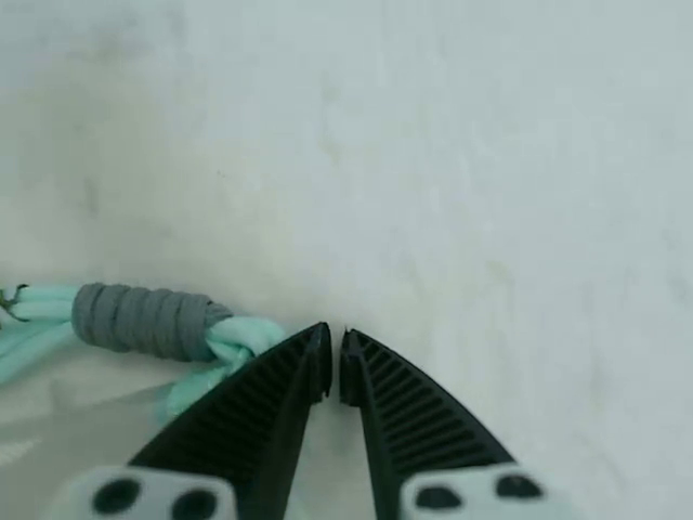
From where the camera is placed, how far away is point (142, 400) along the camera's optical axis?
0.474ft

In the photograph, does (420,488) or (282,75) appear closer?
(420,488)

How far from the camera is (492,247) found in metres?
0.157

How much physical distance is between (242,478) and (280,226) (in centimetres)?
8.7

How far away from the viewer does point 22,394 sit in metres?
0.137

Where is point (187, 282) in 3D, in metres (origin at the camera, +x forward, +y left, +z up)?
(0.151, 0.053, -0.007)

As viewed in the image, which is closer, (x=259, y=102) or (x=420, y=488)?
(x=420, y=488)

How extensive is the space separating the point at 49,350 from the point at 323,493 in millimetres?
91

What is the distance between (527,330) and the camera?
15.5 centimetres

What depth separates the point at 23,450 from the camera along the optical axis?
0.138 metres

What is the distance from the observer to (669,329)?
156 millimetres

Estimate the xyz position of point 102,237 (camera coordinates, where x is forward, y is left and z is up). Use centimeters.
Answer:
(14.7, 7.6, 0.7)

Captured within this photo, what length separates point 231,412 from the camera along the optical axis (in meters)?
0.097

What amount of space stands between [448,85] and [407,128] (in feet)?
0.068

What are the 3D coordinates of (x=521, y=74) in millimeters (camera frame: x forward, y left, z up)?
(165, -55, 63)

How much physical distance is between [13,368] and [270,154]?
3.72 inches

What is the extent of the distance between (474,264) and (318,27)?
93 mm

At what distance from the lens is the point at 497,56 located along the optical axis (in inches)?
6.50

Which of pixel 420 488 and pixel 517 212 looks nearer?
pixel 420 488

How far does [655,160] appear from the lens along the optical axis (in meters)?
0.163

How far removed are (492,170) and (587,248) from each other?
4.0 cm
